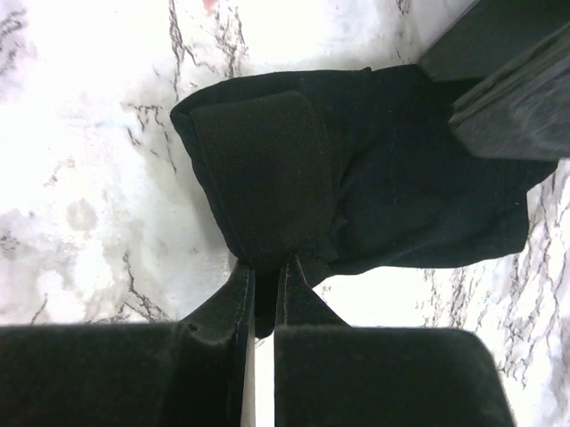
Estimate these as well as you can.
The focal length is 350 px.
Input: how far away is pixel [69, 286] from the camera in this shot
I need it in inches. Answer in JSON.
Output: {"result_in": 5.7}
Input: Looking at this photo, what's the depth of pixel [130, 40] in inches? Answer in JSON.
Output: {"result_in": 4.9}
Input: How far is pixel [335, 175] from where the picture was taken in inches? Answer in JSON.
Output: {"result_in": 5.5}
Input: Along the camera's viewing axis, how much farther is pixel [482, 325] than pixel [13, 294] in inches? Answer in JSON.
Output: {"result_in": 3.9}
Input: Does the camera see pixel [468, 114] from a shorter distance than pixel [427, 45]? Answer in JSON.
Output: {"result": true}
